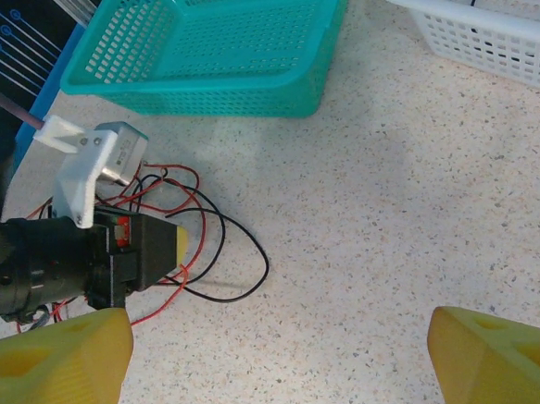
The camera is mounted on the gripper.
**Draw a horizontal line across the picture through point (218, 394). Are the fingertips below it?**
Nope

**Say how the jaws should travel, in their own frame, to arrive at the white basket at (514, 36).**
Right: 15.9 cm, up: 6.0 cm and forward: 19.5 cm

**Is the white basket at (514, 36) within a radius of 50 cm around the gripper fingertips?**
Yep

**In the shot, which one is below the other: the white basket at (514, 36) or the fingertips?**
The fingertips

